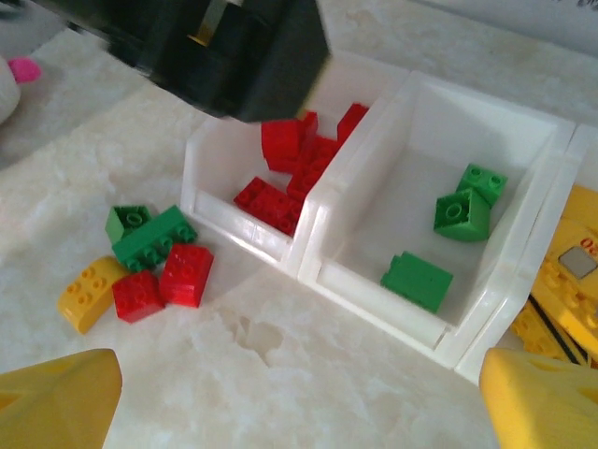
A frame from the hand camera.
[request] Which is horizontally closer to the image's left edge, the yellow studded lego at (86, 298) or the green lego at (412, 278)?
[reply] The yellow studded lego.
[request] Suppose the yellow studded lego at (86, 298) and the green lego at (412, 278) trade spots. Would the yellow studded lego at (86, 298) then be the one farther left in the image?
[reply] No.
